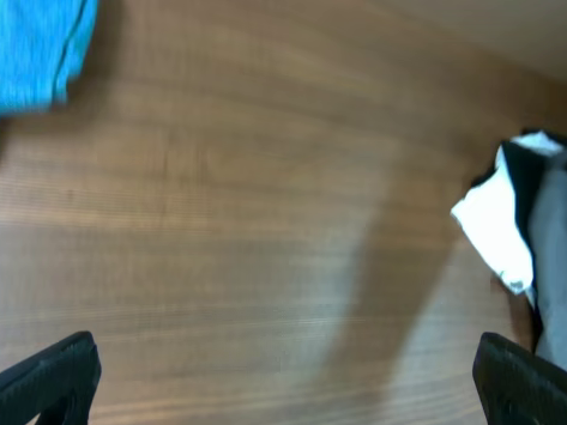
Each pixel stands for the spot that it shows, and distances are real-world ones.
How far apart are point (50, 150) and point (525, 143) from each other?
699 mm

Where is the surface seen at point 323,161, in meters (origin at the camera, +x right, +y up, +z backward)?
(0.046, 0.060, -0.451)

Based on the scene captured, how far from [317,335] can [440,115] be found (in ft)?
1.283

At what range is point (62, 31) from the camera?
11.82 inches

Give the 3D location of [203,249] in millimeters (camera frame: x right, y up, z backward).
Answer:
(-73, -34, -355)

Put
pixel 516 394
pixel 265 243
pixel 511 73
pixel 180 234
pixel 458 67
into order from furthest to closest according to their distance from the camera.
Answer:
1. pixel 511 73
2. pixel 458 67
3. pixel 265 243
4. pixel 180 234
5. pixel 516 394

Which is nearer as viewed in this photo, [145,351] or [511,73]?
[145,351]

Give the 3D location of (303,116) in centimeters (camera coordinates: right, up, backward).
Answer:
(2.4, 11.2, -45.6)

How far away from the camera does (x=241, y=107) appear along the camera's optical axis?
41.9 cm

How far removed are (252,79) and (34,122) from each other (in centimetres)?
21.9

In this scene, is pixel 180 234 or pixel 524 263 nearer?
pixel 180 234

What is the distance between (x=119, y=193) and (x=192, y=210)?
2.52 inches

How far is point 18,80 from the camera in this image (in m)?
0.279

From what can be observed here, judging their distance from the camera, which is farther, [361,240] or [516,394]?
[361,240]

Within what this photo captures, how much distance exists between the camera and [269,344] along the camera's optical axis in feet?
1.179

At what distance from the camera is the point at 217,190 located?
0.379m

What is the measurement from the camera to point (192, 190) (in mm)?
367

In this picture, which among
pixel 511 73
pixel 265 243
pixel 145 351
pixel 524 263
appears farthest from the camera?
pixel 511 73

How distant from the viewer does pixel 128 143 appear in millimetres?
351

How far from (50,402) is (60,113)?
0.315m

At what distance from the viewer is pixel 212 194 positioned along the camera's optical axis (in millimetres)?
375

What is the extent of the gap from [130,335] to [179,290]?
52mm

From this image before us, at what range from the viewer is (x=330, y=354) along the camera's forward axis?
0.385 meters
